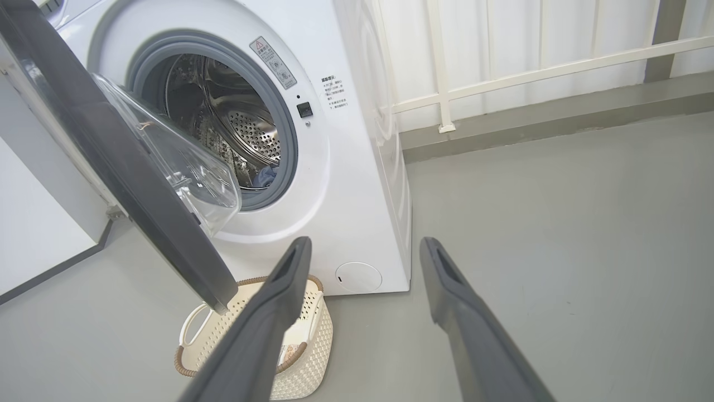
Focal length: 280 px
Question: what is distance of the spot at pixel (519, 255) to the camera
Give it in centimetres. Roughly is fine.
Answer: 62 cm from the camera.

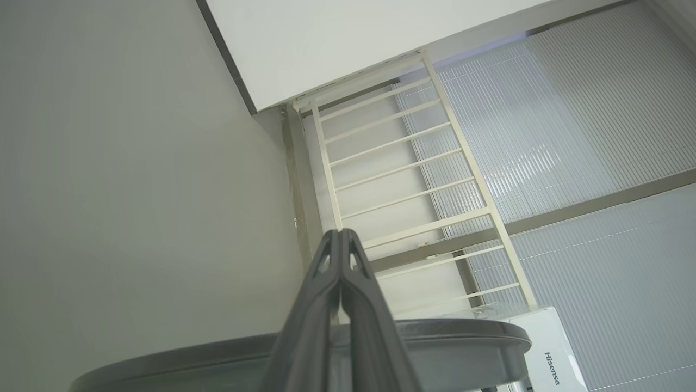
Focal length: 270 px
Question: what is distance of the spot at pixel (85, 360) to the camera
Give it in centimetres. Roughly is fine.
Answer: 43 cm from the camera.

